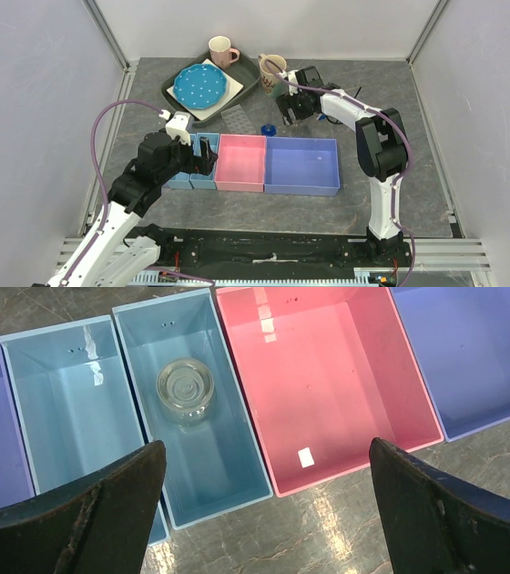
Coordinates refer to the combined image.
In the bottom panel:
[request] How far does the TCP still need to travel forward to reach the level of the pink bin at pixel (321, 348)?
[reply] 194 millimeters
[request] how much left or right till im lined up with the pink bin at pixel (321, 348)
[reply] Right 53 millimeters
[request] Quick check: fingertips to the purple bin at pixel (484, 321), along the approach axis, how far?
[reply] 253 millimeters
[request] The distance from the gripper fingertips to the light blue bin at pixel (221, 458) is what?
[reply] 185 millimeters
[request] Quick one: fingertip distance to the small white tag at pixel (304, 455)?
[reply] 197 millimeters
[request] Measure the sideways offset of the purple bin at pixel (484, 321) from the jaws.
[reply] Right 249 millimeters
